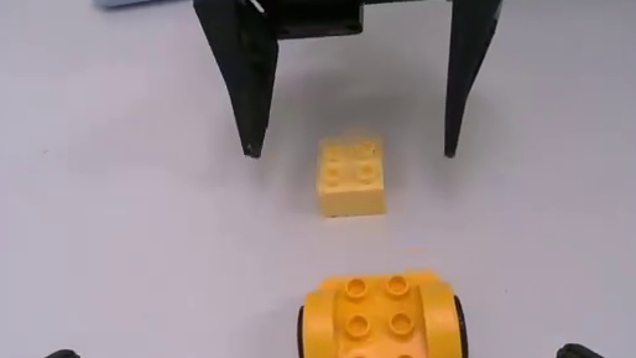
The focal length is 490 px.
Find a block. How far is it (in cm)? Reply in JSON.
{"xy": [350, 188], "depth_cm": 22.9}
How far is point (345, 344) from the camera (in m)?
0.177
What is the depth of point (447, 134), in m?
0.215
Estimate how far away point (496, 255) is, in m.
0.215
